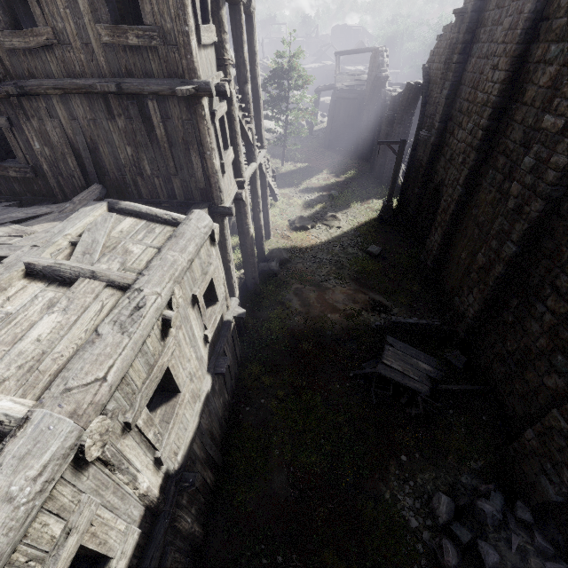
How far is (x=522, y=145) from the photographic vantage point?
847 cm

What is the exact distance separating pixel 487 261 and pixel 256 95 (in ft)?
35.9

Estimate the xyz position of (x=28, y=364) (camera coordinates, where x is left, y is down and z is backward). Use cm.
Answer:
(303, 95, -337)

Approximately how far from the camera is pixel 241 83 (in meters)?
9.91

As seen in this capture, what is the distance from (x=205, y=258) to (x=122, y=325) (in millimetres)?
2619

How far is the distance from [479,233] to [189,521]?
1198 cm

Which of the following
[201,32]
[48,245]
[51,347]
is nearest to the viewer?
[51,347]

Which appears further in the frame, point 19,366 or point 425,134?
point 425,134

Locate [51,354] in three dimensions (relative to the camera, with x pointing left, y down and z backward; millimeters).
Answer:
(2865, 868, -3492)

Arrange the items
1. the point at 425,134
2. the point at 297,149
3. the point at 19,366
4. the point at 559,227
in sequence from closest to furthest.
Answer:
the point at 19,366 → the point at 559,227 → the point at 425,134 → the point at 297,149

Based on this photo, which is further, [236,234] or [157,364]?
[236,234]

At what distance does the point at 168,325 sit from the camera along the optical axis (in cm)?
434

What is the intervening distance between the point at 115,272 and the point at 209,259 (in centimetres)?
201

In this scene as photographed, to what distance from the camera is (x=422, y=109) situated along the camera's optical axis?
16109 mm

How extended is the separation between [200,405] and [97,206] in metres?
4.62

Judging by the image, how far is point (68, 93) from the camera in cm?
662

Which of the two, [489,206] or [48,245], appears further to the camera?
[489,206]

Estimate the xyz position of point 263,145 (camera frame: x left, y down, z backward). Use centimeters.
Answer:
(98, -646, -1330)

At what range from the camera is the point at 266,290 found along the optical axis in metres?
12.1

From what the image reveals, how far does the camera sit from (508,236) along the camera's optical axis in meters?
8.15

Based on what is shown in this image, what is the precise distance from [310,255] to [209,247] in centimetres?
978

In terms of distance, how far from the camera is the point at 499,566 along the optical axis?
5953 mm

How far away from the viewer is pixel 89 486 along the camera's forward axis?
119 inches
